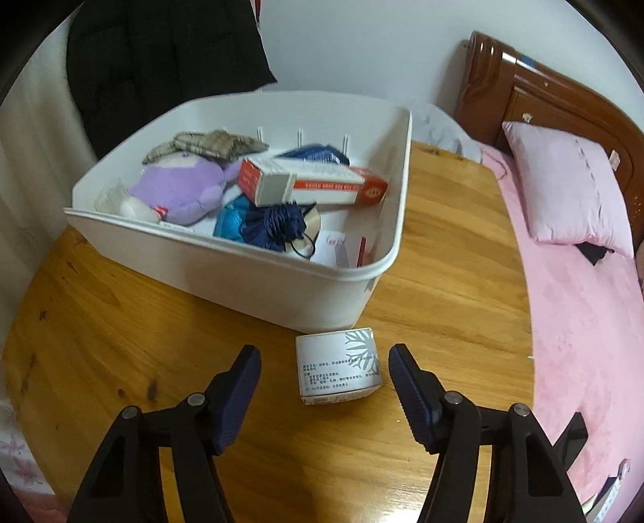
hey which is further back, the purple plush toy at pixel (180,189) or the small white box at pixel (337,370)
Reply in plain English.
Looks like the purple plush toy.
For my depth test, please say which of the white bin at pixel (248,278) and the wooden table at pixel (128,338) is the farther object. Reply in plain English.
The wooden table lies farther out.
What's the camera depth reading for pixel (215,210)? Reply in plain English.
It's about 22.3 cm away.
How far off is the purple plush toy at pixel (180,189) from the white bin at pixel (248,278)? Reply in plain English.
It's about 13.3 cm.
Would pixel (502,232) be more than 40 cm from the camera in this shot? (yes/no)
No
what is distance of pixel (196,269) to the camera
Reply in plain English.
I'd estimate 13.0 cm.
